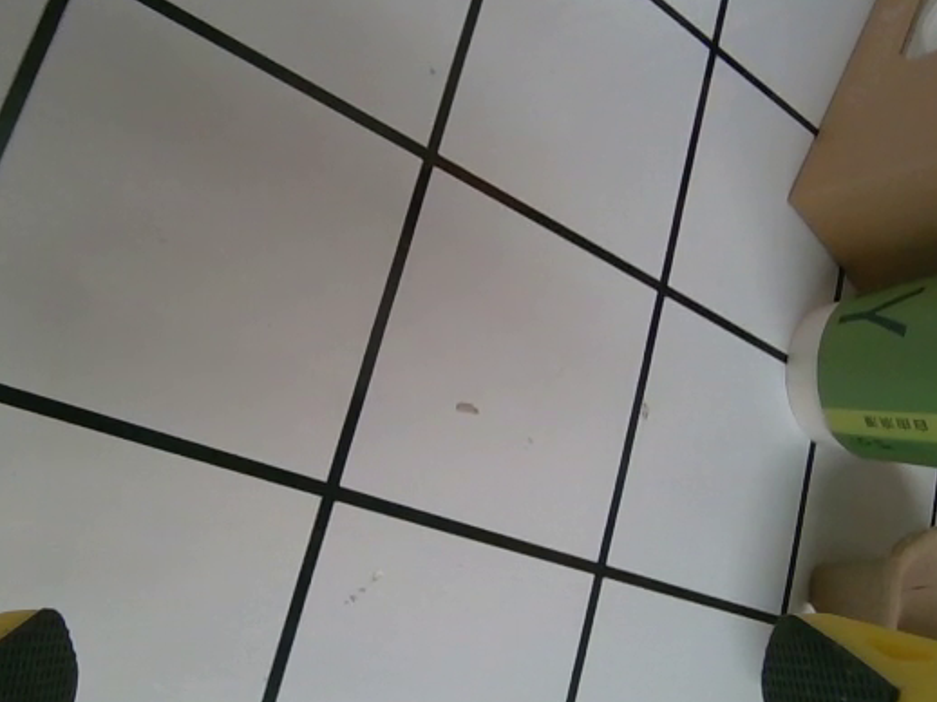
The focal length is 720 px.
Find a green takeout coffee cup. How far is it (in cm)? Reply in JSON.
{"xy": [889, 368], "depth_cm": 24.7}
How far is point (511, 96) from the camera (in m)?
0.223
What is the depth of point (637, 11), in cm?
25.1
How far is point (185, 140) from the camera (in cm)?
17.5
